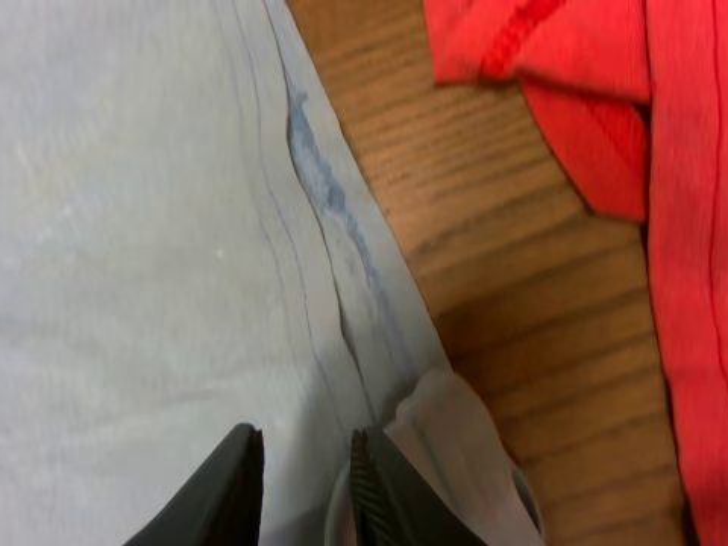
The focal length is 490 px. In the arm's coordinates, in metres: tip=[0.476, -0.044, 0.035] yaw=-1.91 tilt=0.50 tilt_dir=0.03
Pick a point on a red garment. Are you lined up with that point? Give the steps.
Red garment: at (712, 73)
Where the gripper would land: (333, 403)
Gap right in the picture ≈ 0.084 m
Gap up in the picture ≈ 0.080 m
Picture right, in the arm's axes = (cos(yaw), sin(yaw)) = (cos(-1.91), sin(-1.91)) = (-0.333, -0.943)
Picture up, in the arm's axes = (-sin(yaw), cos(yaw)) = (0.943, -0.333)
Move = gap right * picture right + gap up * picture up = 0.084 * (-0.333, -0.943) + 0.080 * (0.943, -0.333) = (0.047, -0.106) m
Target = tip + move = (0.476, -0.044) + (0.047, -0.106) = (0.523, -0.150) m
Length of the move = sqrt(0.047^2 + (-0.106)^2) = 0.116 m
Lined up (within 0.02 m)? 0.116 >= 0.02, so no
